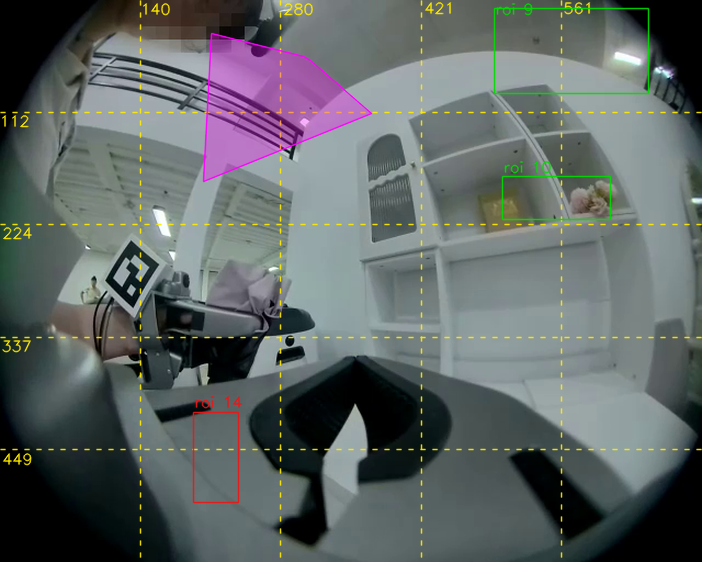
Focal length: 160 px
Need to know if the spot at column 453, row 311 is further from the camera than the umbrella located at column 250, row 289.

Yes.

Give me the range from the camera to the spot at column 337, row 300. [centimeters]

The spot at column 337, row 300 sits about 112.6 cm away.

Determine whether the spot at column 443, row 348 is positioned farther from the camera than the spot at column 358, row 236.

No.

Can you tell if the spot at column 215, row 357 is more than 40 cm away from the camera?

No.

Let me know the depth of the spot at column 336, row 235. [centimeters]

Its depth is about 120.4 cm.

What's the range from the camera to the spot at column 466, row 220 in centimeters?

That's 62.0 cm.

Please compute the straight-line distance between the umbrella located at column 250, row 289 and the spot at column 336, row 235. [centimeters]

It's about 108.2 cm.

